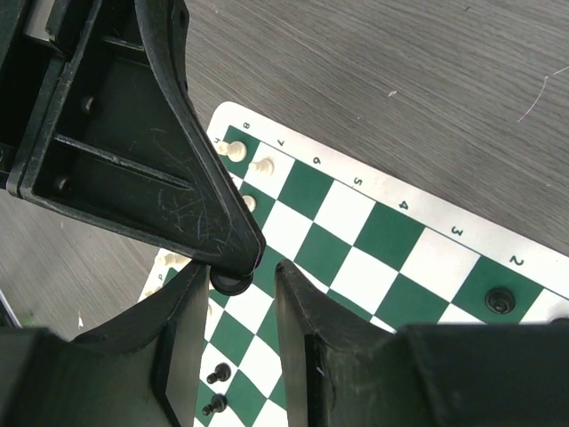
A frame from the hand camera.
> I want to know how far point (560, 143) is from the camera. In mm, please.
About 241 mm.
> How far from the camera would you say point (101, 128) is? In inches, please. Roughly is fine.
I'd say 5 in.
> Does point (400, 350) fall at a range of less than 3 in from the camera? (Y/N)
Y
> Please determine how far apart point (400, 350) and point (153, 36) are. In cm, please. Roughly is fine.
It's about 12 cm.
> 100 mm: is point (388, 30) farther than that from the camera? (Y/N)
Y
